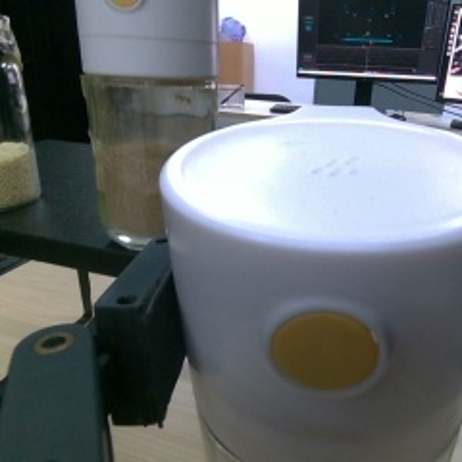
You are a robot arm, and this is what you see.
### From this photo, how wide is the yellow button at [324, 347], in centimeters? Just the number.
1.5

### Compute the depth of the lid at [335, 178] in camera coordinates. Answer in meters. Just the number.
0.069

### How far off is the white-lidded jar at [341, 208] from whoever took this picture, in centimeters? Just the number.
6.0

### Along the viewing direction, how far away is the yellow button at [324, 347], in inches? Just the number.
2.3

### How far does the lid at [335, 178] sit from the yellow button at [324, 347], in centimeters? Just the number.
2.7

